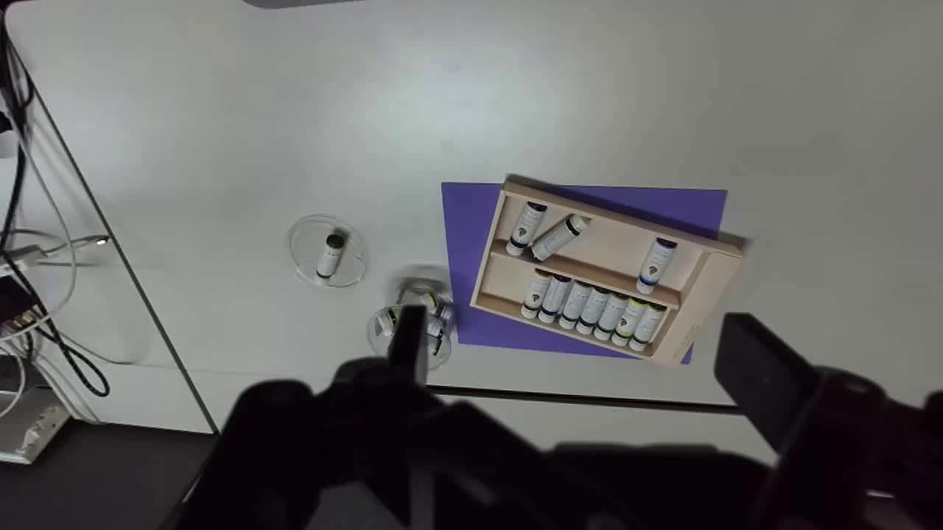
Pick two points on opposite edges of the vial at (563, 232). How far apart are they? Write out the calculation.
True span ≈ 7.6 cm
Endpoints: (533, 255), (583, 218)
Apparent span = √((583 - 533)² + (255 - 218)²) = 62 px
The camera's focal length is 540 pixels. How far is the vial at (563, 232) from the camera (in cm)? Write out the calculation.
Distance = focal length · true span / apparent span = 540 · 7.6 / 62 = 66.2 cm
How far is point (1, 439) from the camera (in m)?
1.081
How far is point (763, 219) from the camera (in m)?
0.617
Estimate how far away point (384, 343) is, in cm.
75.5
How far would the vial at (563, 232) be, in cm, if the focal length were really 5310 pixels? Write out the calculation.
Distance = focal length · true span / apparent span = 5310 · 7.6 / 62 = 650.9 cm
